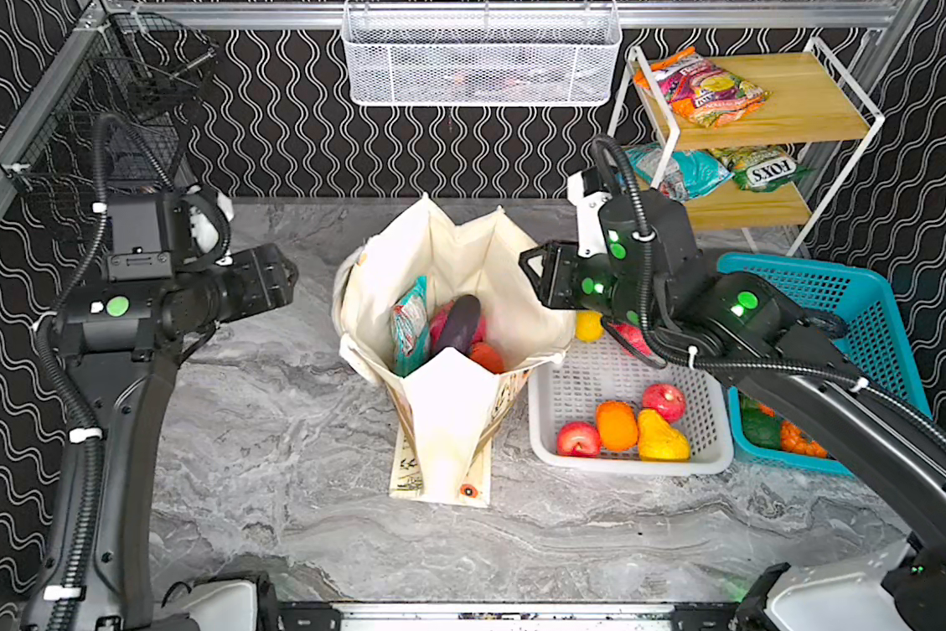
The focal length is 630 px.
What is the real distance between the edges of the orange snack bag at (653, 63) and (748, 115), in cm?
14.9
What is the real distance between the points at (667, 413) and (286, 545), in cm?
55.6
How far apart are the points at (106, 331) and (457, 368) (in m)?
0.350
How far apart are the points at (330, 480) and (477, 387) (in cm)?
33.0
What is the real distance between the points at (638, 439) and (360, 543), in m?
0.407
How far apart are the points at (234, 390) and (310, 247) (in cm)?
30.4
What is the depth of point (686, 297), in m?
0.517
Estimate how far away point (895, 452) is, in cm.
42.9
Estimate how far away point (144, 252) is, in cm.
51.3
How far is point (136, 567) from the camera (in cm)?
41.6
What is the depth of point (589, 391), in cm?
97.2
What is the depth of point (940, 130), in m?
0.873
